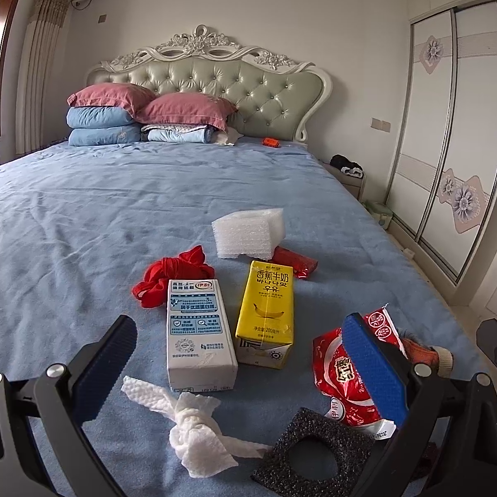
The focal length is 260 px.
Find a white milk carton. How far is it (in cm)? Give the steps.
Position in the image: (199, 334)
Opposite edges: (166, 336), (231, 335)
Span in pixels = sqrt((231 - 166)**2 + (336 - 335)**2) = 65 px
True span ~ 5.1 cm
Distance = focal length * true span / span in pixels = 260 * 5.1 / 65 = 20.4 cm
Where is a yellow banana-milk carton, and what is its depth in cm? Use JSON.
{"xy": [268, 313], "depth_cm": 22.2}
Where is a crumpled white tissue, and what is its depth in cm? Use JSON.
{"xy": [193, 429], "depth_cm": 12.2}
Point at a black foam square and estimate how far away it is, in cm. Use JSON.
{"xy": [315, 454], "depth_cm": 13.4}
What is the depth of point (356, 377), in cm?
16.9
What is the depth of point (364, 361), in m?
0.09
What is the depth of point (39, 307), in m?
0.23
